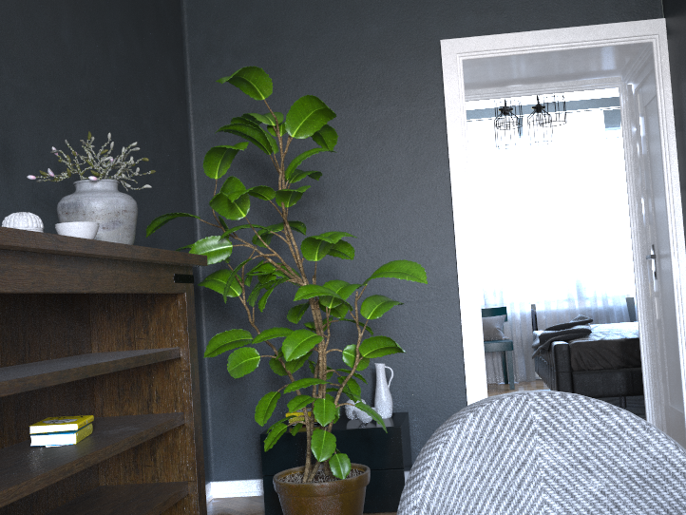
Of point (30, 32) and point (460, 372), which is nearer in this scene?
point (30, 32)

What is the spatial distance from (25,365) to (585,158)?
23.4 feet

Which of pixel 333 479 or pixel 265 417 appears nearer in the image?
pixel 333 479

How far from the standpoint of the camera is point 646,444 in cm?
118

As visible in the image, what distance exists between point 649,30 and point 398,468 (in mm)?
2495

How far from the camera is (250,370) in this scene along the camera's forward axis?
11.0 ft

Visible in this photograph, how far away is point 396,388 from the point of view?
4326 mm

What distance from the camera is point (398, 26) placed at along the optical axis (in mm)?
4401

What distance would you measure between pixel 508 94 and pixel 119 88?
8.37ft

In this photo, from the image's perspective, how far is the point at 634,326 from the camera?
6.39m

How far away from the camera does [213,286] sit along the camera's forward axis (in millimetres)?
3588

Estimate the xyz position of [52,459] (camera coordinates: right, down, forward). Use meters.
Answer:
(-0.75, 0.52, 2.22)

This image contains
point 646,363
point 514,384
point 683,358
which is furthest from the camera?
point 514,384

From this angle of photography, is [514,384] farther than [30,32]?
Yes

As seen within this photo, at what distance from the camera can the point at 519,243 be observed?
8697mm

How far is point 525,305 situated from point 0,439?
6.83m

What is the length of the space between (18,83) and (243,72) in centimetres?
83

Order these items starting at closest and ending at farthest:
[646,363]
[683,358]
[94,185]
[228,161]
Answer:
[94,185] < [228,161] < [683,358] < [646,363]

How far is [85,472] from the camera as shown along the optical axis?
299cm

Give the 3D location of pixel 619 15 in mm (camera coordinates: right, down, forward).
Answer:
(1410, -1236, 4232)

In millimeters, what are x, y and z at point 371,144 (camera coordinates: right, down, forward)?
(148, -587, 4396)

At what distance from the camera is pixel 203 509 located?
9.88 ft

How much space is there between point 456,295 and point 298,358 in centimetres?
120
